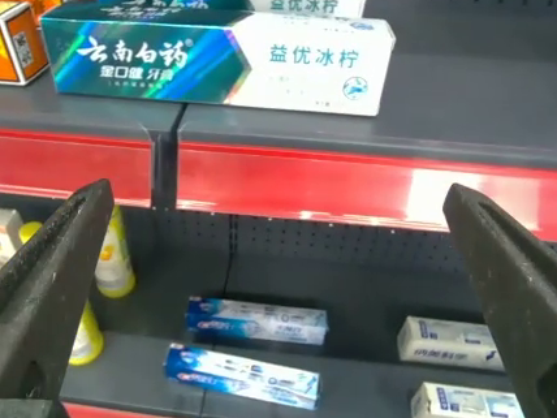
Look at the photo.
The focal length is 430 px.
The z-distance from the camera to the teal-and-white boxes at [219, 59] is 26 centimetres.
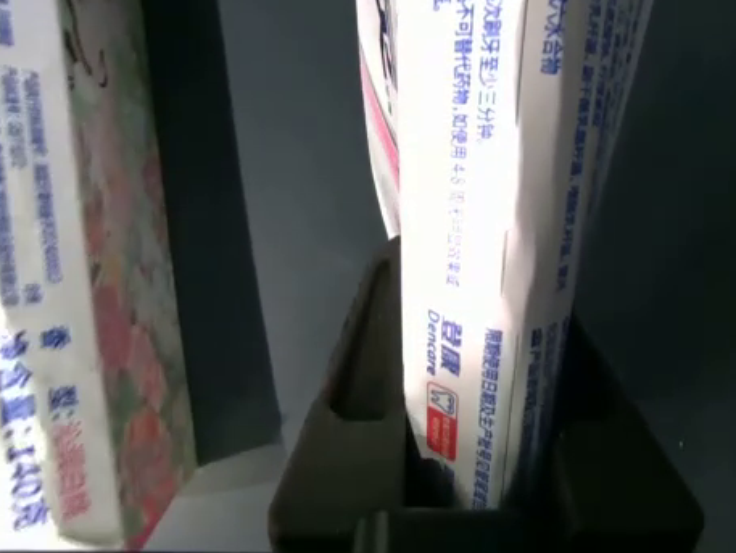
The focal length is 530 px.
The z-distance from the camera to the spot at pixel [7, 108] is 10 centimetres.
